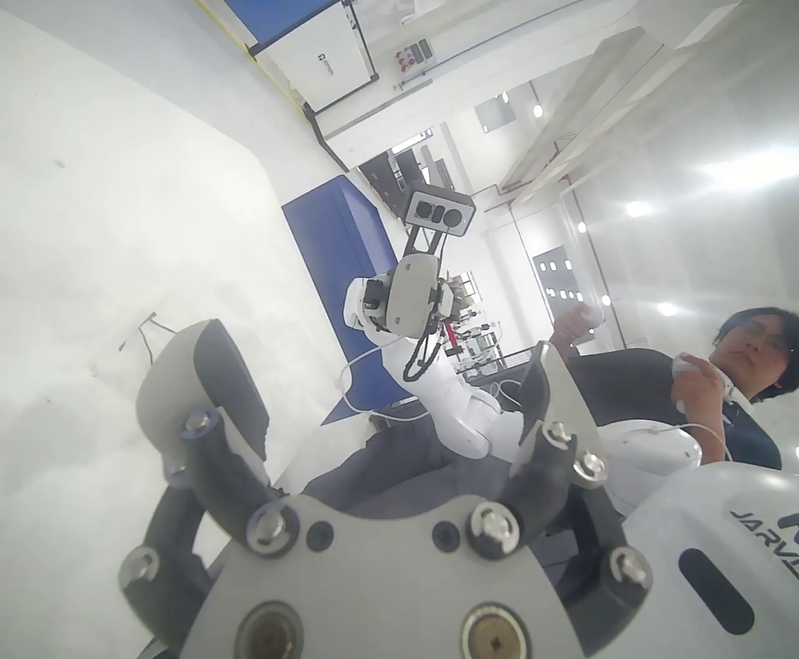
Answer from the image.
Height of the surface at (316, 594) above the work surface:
257mm.
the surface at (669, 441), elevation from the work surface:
497mm.
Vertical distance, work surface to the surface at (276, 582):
250mm.
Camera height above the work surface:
296mm.
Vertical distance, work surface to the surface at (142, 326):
0mm.
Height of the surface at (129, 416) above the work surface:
0mm.
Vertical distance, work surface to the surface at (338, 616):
261mm.
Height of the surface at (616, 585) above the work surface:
307mm.
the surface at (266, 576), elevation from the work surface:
248mm.
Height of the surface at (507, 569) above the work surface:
288mm.
